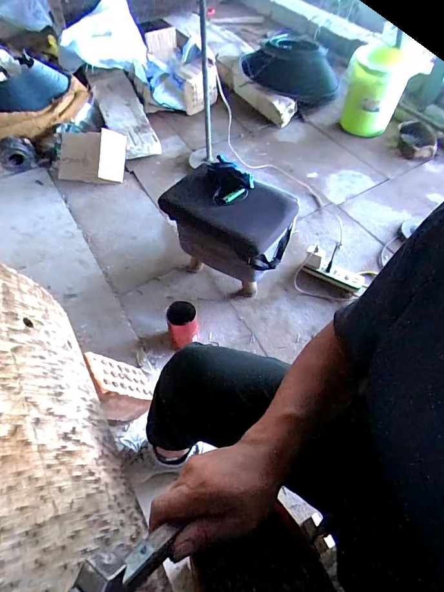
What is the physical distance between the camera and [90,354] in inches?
31.83

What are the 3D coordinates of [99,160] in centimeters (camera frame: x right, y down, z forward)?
(-50.4, -56.0, 152.4)

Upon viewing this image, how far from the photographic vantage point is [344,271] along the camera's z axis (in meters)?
1.203

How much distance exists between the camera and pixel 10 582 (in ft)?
0.905

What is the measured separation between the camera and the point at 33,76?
1615 millimetres

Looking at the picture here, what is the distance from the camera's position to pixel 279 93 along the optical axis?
5.689 ft

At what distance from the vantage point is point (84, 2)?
198.4 cm

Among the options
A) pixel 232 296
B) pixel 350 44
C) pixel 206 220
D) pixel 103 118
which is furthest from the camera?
pixel 350 44

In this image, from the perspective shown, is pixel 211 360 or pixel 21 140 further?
pixel 21 140

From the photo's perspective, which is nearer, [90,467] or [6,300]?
[90,467]

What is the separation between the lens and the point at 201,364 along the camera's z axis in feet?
1.926

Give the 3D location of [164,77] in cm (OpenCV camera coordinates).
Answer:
(-27.0, -103.4, 174.4)

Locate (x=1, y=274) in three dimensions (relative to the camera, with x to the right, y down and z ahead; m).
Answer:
(-0.308, -0.030, 0.517)

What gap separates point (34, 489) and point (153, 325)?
0.806 m

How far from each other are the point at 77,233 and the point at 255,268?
0.718 m

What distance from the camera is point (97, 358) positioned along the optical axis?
32.30 inches

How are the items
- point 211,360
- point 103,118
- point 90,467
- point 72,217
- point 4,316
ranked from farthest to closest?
1. point 103,118
2. point 72,217
3. point 211,360
4. point 4,316
5. point 90,467

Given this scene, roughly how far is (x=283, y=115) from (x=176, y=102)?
1.725 feet

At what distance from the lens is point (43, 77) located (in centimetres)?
162.6

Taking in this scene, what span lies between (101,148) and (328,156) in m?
0.964

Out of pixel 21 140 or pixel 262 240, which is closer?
pixel 262 240

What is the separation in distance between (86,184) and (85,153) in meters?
0.138

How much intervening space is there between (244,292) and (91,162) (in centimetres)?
90.1
